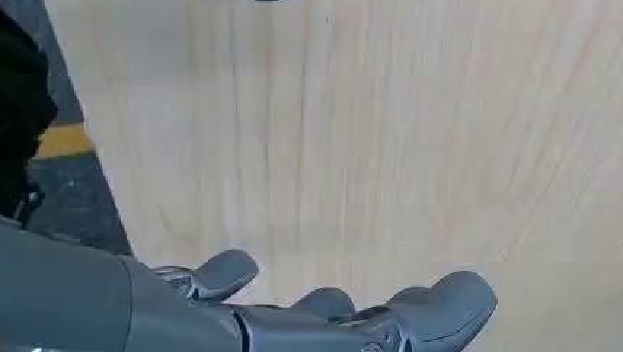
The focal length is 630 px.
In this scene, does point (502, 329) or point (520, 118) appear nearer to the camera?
point (520, 118)

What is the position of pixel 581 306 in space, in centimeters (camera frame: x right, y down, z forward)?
(21.7, 10.4, 50.9)

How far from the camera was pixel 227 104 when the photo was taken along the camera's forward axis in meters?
0.25

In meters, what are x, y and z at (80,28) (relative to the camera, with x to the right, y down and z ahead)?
(-0.078, -0.050, 0.211)

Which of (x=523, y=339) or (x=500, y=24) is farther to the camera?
(x=523, y=339)

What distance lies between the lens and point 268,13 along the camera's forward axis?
22.4 centimetres

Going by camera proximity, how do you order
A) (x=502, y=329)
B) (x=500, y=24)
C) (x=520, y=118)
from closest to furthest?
(x=500, y=24), (x=520, y=118), (x=502, y=329)

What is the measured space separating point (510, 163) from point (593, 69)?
67 mm

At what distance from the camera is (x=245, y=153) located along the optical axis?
10.98 inches

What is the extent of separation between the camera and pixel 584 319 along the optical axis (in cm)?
53.3

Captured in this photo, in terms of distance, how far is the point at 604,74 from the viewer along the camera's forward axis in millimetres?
291

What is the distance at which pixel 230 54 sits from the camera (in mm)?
234

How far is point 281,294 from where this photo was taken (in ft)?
1.25

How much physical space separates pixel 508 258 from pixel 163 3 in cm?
29.3

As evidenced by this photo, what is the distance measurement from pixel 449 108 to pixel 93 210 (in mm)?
750

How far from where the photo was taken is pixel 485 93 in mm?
283

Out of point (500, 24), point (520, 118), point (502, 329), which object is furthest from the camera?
point (502, 329)

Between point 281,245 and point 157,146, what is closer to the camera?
point 157,146

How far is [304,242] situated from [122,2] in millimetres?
176

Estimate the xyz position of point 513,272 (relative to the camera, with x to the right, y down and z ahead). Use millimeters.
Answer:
(137, 65, 430)

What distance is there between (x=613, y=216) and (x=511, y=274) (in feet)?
0.25

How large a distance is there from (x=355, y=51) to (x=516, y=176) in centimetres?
14.2

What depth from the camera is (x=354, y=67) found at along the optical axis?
0.829 feet
